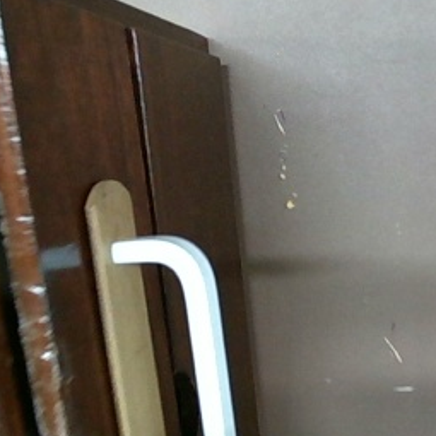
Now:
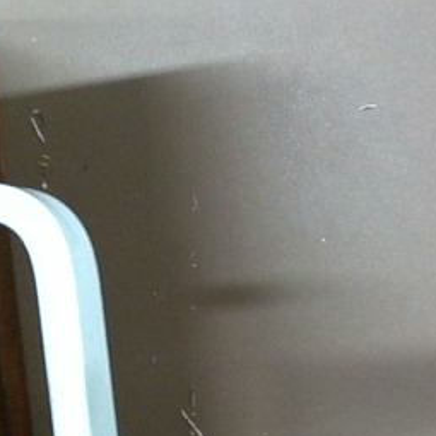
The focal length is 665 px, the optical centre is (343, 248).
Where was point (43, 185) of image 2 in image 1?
[282, 167]
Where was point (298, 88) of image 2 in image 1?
out of view
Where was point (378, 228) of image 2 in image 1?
out of view
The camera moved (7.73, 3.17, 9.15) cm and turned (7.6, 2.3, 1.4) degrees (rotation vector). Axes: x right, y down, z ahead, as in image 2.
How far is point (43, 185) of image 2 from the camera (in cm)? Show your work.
Match in image 1: (282, 167)
Lens distortion: small
With the camera's turn undone = (282, 167) rotated by (-7.6, -2.3, -1.4) degrees = (255, 257)
Disparity in x = 255 - 43 = 212 px
Pixels from centre = 255 - 343 = -88 px
Depth = (focal length · move right - pixels from centre · move ahead) / disparity = (665 · 7.73 - (-88) · 9.15) / 212 = (5140.45 - (-805.2)) / 212 = 5945.65 / 212 = 28.0 cm
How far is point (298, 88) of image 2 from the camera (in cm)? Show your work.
Match in image 1: out of view, so can't triangulate
Estimated depth ≈ 26.5 cm
